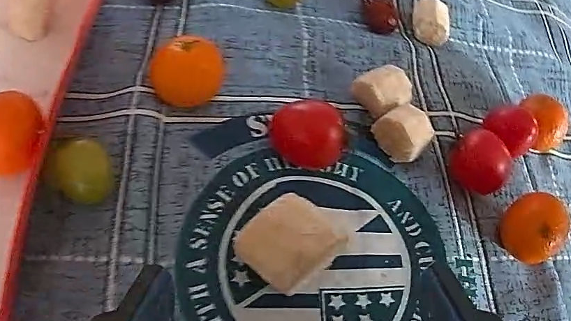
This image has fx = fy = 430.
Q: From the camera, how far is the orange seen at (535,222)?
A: Its depth is about 7 in.
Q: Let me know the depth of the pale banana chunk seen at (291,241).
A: 6 in.
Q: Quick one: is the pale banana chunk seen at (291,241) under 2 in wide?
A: Yes
